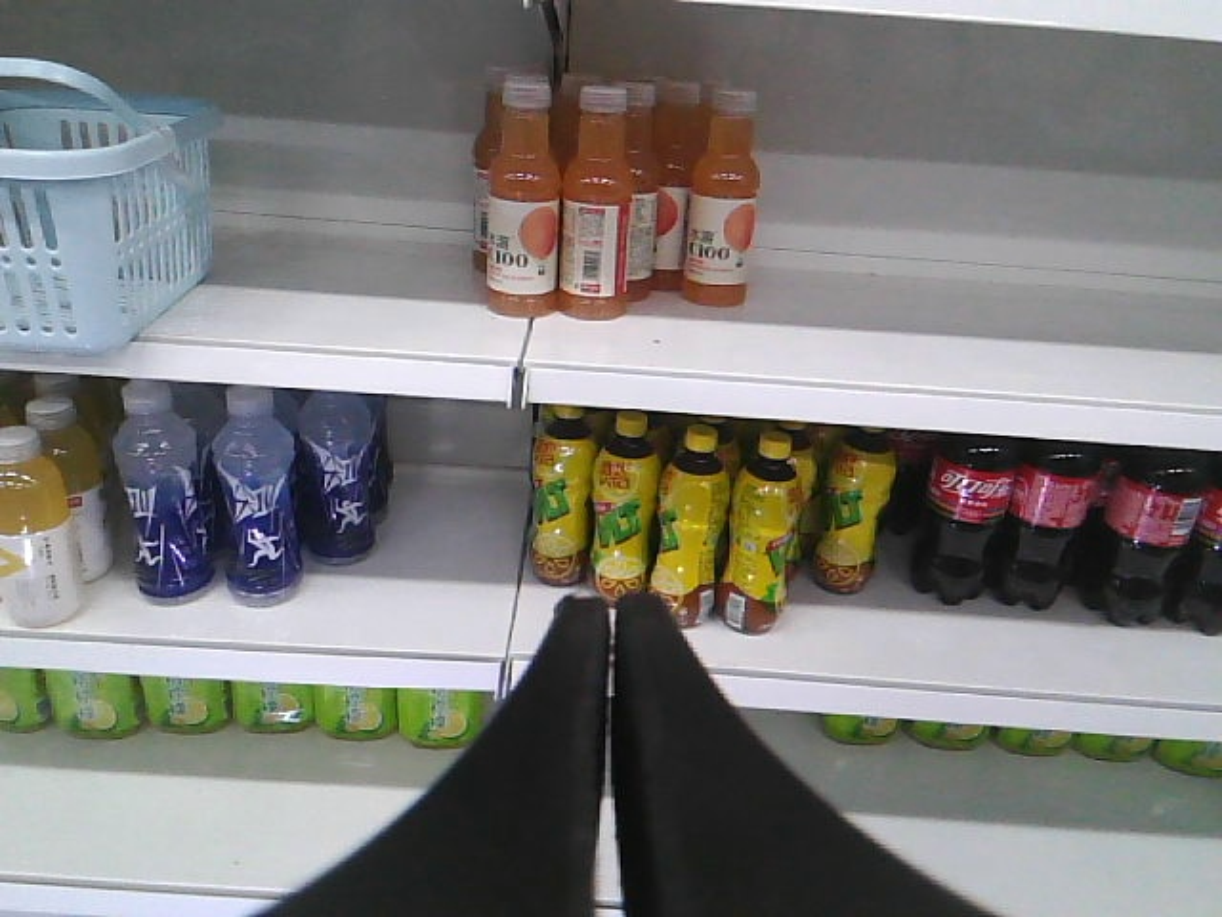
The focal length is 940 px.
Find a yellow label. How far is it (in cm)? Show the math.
Location: (766, 505)
Endpoints: (731, 532), (790, 540)
Apparent size = sqrt((790 - 731)**2 + (540 - 532)**2) = 60 px
Real size ~ 5.5 cm
Depth = focal length * real size / apparent size = 940 * 5.5 / 60 = 86.2 cm
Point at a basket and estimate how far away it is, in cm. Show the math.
Location: (104, 172)
Endpoints: (109, 88), (109, 348)
Apparent size = 348 - 88 = 260 px
Real size ~ 18.4 cm
Depth = focal length * real size / apparent size = 940 * 18.4 / 260 = 66.5 cm
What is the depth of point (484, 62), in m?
0.99
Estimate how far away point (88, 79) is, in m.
0.63
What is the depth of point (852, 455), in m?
0.95
